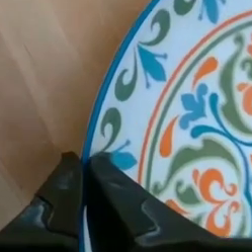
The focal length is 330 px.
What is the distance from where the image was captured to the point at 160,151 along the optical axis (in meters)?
0.129

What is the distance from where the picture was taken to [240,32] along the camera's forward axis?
0.473 feet

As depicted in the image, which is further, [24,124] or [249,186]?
[249,186]

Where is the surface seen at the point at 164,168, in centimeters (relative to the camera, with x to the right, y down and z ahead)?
(1.4, 1.6, 13.1)

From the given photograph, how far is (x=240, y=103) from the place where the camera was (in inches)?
5.92

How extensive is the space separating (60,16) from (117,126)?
0.139 feet

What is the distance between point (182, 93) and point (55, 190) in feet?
0.249

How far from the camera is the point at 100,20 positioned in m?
0.117

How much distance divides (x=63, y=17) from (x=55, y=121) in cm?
3.6

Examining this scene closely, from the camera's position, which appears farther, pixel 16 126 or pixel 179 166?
pixel 179 166

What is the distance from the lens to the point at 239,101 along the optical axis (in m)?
0.150

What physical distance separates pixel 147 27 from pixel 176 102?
32 millimetres

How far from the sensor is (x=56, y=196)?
0.069 m

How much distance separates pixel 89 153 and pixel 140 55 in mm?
40

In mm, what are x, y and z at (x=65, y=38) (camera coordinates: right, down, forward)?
(-21, -30, 110)

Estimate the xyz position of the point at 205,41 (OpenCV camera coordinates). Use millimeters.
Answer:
(30, -33, 135)

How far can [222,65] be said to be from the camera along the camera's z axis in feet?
0.467

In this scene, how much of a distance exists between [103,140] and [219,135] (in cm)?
5.8

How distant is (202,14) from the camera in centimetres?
13.1

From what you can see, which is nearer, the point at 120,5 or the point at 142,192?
the point at 142,192

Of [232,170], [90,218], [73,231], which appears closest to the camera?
[73,231]

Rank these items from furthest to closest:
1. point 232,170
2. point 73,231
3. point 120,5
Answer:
1. point 232,170
2. point 120,5
3. point 73,231

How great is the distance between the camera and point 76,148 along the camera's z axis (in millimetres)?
116
